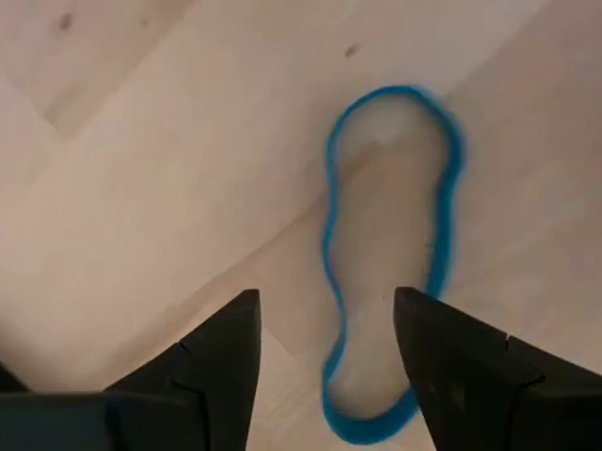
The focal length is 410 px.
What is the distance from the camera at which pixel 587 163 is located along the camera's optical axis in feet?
0.557

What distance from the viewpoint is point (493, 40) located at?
16.1cm

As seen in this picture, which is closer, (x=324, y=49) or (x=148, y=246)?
(x=324, y=49)

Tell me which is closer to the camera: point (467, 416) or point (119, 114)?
point (467, 416)

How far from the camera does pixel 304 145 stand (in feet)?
0.572

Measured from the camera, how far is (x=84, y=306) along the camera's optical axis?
0.197 m

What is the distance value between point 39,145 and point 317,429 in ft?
0.628

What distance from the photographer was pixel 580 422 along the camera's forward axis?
48mm

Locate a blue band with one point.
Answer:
(391,256)

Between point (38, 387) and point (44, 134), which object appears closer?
point (44, 134)

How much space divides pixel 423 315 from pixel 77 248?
0.169 m

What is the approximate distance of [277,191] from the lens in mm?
179

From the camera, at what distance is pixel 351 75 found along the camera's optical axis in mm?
167

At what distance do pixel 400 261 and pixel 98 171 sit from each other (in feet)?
0.468

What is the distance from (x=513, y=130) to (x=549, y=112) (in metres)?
0.015

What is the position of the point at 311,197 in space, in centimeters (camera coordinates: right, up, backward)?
(0.4, 1.2, -17.9)

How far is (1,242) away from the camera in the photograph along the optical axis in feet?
0.628

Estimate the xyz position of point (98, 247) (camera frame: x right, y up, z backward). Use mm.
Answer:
(-97, -10, -190)
